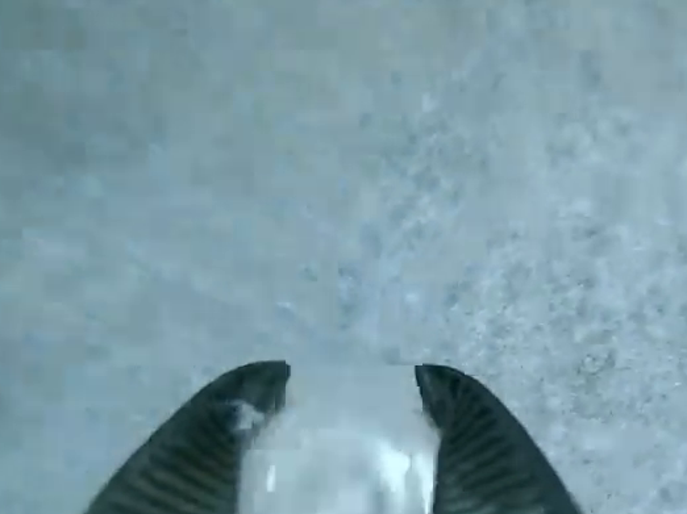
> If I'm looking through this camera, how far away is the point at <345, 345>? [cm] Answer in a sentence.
The z-distance from the camera to the point at <345, 345> is 21.1 centimeters.
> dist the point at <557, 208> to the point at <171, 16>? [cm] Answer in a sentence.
Measured in 3D, the distance from the point at <557, 208> to the point at <171, 16> is 13.7 centimeters.
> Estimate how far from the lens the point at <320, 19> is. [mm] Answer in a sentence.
In camera coordinates, the point at <320, 19> has a depth of 184 millimeters.
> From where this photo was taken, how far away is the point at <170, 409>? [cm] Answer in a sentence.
The point at <170, 409> lies at roughly 21.9 centimeters from the camera.
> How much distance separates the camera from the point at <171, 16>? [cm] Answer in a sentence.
The distance from the camera to the point at <171, 16> is 18.5 centimeters.
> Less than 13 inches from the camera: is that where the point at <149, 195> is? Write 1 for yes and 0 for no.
1
